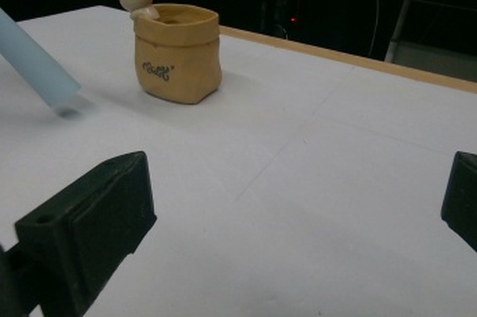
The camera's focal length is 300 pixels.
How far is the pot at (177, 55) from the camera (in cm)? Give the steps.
Actual size ~ 7.9 cm
Edge pixels: (135, 55), (218, 52)
Apparent size = sqrt((218 - 135)**2 + (55 - 52)**2) = 83 px
Distance = focal length * actual size / apparent size = 300 * 7.9 / 83 = 28.6 cm
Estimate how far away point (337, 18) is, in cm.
157.4
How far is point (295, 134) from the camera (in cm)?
26.1
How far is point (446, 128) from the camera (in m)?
0.280
